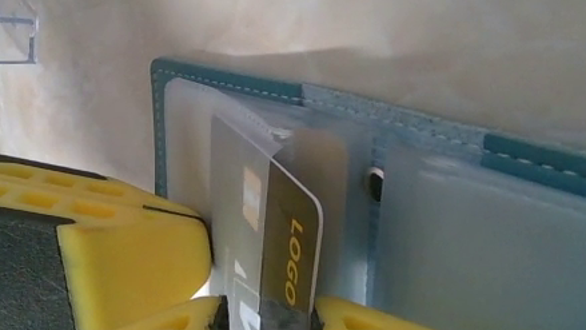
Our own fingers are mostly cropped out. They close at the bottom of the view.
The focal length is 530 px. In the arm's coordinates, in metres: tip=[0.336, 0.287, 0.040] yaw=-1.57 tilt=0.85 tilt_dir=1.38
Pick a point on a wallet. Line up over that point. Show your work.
Wallet: at (545, 254)
Spot straight below the gripper: (294, 305)
Offset right in the picture ≈ 0.035 m
Offset up in the picture ≈ 0.020 m
Picture right, in the arm's axes = (cos(yaw), sin(yaw)) = (cos(-1.57), sin(-1.57)) = (0.001, -1.000)
Picture up, in the arm's axes = (-sin(yaw), cos(yaw)) = (1.000, 0.001)
Move = offset right · picture right + offset up · picture up = 0.035 · (0.001, -1.000) + 0.020 · (1.000, 0.001) = (0.020, -0.035) m
Goal = tip + move = (0.336, 0.287) + (0.020, -0.035) = (0.356, 0.252) m
Length of the move = √(0.020² + (-0.035)²) = 0.040 m
Lined up to begin with (within 0.02 m)? 0.040 ≥ 0.02, so no
